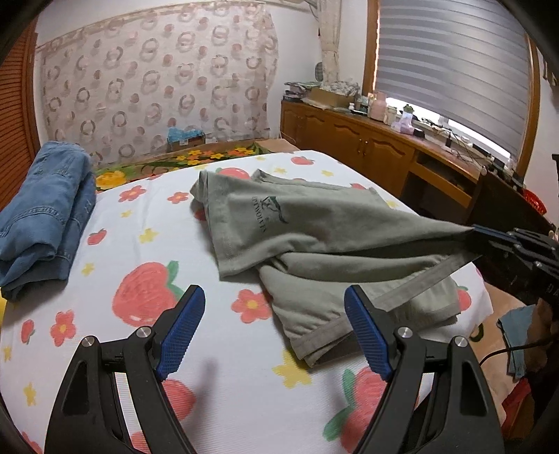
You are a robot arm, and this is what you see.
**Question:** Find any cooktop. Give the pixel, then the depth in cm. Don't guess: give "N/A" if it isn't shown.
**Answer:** N/A

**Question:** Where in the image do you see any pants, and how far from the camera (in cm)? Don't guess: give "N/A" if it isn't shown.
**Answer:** (314, 238), 20.2 cm

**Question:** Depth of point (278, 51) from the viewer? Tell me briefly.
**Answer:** 154.0 cm or so.

